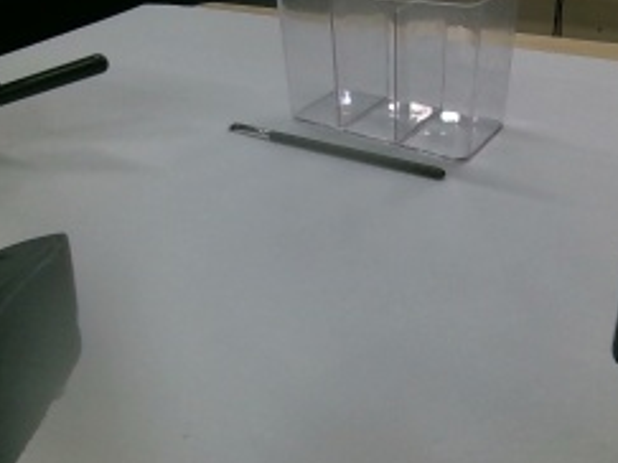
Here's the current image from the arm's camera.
Of the holder seen at (418, 26) and the thin brush seen at (342, 148), nearest the camera position is the holder.
In this image, the depth of the spot at (405, 408) is roughly 18.5 cm.
In this image, the depth of the spot at (156, 174) is roughly 32.7 cm.
Seen from the camera, of the spot at (357, 36) and the spot at (405, 393) the further one is the spot at (357, 36).
